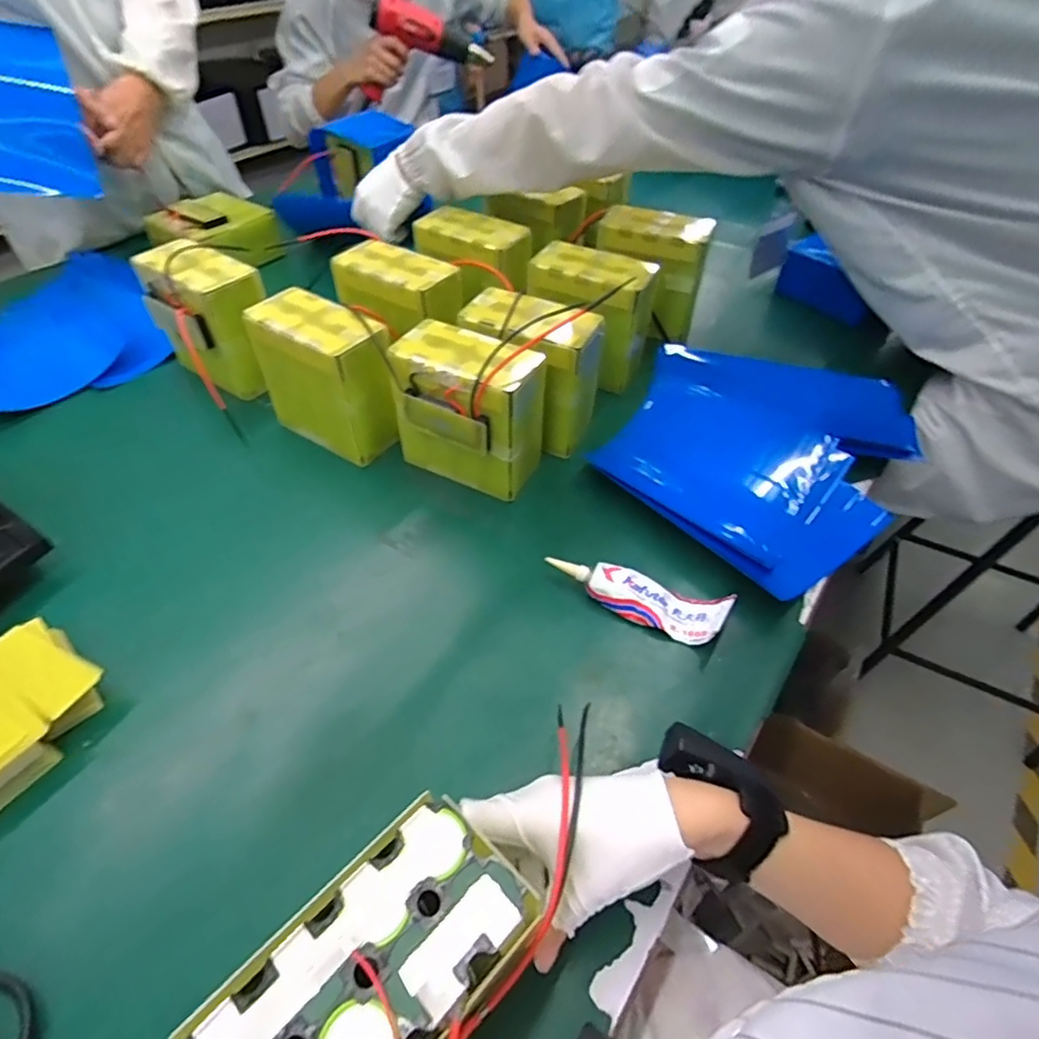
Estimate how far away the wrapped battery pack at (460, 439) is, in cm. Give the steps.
Edges: (466, 329), (467, 487)
Actual size ≈ 16.4 cm
Apparent size = √((467 - 466)² + (487 - 329)²) = 158 px
Focal length ≈ 590 px
Distance = focal length · actual size / apparent size = 590 · 16.4 / 158 = 61.2 cm
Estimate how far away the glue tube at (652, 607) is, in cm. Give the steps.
Edges: (545, 561), (731, 611)
Actual size ≈ 17.5 cm
Apparent size = √((731 - 545)² + (611 - 561)²) = 193 px
Distance = focal length · actual size / apparent size = 590 · 17.5 / 193 = 53.5 cm
